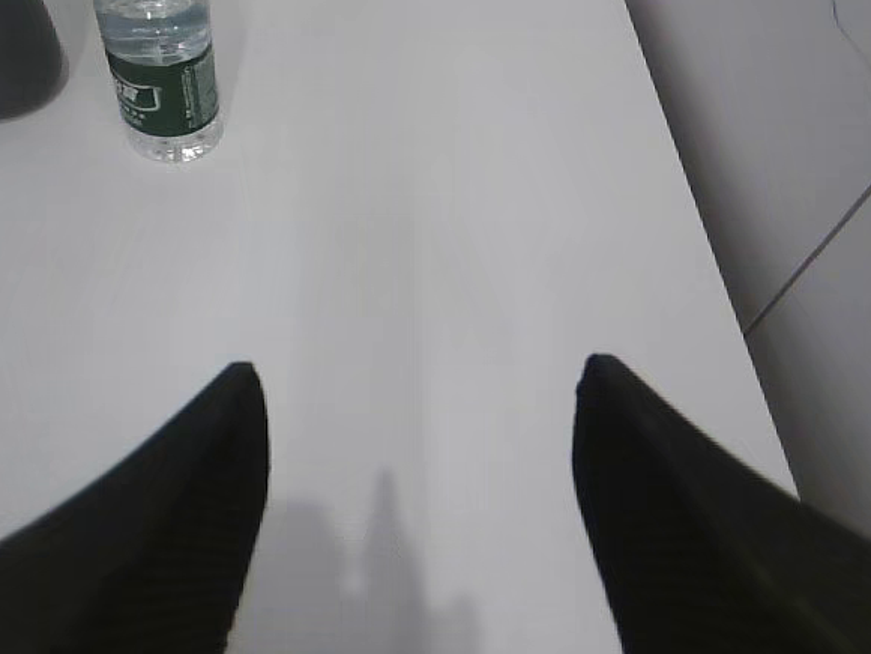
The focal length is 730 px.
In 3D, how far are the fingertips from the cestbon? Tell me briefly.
Distance from the claw tips to the cestbon is estimated at 0.318 m.
